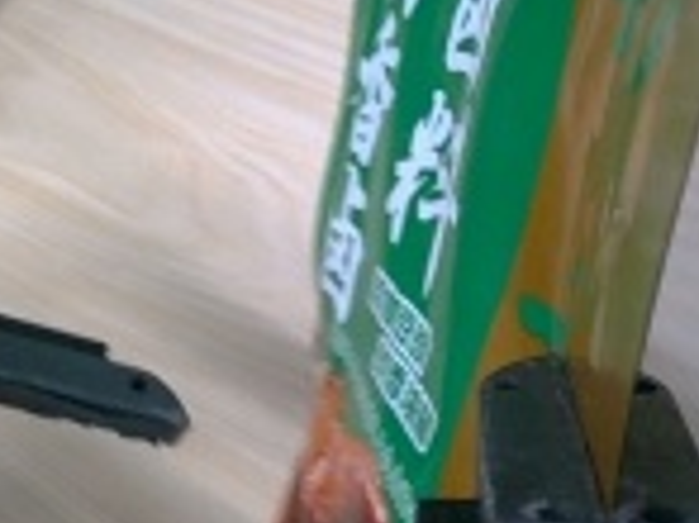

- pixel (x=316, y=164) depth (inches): 12.1
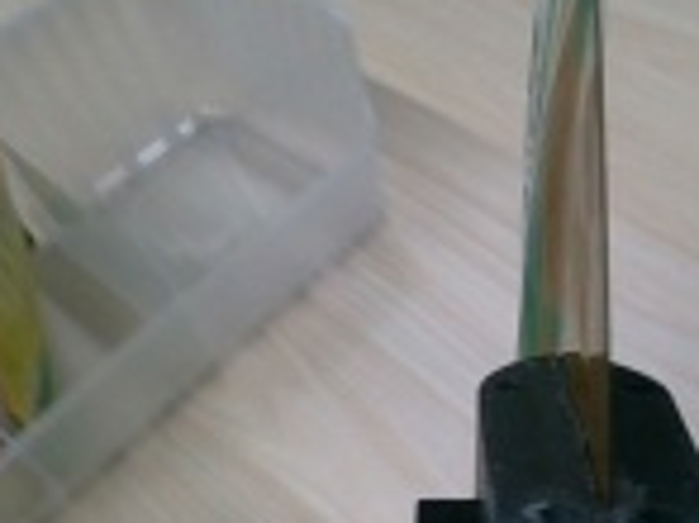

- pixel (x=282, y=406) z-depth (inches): 16.0
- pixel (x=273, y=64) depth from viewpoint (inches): 18.7
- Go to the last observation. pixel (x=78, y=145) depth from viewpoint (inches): 19.4
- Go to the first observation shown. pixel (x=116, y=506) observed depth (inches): 10.9
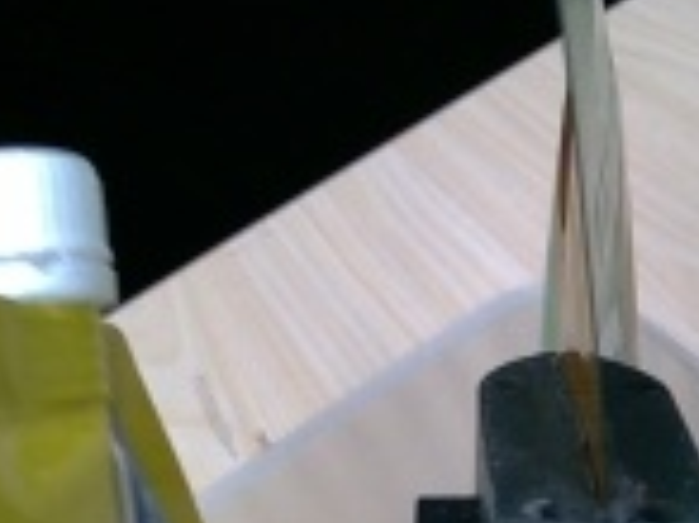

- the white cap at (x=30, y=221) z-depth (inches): 5.9
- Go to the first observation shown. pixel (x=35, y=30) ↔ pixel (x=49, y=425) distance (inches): 6.2
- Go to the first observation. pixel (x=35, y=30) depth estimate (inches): 15.3
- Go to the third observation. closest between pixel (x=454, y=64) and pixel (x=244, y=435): pixel (x=244, y=435)
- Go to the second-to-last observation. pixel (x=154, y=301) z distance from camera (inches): 18.1
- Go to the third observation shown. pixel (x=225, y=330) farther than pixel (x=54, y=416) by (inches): 11.0
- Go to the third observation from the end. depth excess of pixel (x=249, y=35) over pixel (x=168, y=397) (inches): 5.9
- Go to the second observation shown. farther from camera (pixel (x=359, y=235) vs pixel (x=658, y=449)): pixel (x=359, y=235)
